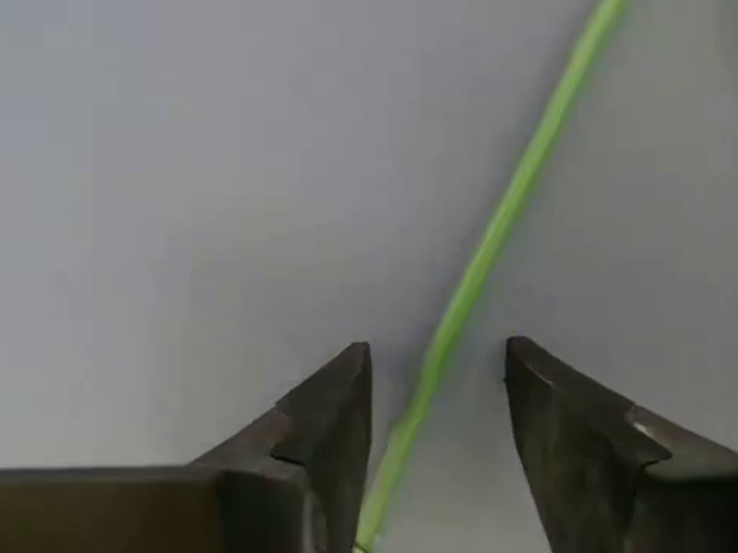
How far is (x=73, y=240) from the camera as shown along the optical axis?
11.9cm

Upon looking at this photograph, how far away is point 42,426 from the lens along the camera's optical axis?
12.8 cm

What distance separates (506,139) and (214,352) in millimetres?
79

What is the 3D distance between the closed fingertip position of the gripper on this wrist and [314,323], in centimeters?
2.9

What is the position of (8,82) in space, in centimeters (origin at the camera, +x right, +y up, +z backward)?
(-8.2, 4.5, -11.7)

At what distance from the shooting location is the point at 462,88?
9.8 centimetres

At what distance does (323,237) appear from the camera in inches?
4.23

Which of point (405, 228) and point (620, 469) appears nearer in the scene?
point (620, 469)

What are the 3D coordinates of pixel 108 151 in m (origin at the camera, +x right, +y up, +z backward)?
(-0.059, 0.028, -0.115)

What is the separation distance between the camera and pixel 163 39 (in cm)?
10.9

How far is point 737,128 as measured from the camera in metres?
0.089

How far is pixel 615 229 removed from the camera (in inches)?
3.76

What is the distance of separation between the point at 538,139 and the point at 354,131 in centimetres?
3.7

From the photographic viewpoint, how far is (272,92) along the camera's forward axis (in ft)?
0.347

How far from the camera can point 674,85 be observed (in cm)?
9.1

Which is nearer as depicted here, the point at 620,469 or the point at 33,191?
the point at 620,469

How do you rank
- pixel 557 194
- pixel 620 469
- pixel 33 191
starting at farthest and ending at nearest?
pixel 33 191
pixel 557 194
pixel 620 469

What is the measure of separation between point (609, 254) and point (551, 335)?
0.065 ft

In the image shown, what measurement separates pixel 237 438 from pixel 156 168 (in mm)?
72

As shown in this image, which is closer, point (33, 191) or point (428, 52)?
point (428, 52)

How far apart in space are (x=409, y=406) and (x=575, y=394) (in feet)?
0.134

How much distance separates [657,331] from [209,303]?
95 mm

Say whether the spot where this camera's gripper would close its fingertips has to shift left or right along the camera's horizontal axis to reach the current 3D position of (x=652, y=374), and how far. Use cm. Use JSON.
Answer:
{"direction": "right", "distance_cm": 4.2}

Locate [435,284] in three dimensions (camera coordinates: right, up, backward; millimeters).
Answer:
(14, -2, -104)

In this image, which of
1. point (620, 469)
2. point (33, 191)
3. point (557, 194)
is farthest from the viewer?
point (33, 191)

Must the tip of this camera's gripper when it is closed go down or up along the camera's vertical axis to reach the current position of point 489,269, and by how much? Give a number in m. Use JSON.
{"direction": "up", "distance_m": 0.022}

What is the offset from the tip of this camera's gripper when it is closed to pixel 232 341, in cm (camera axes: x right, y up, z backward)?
(-4.6, 0.5, -0.6)
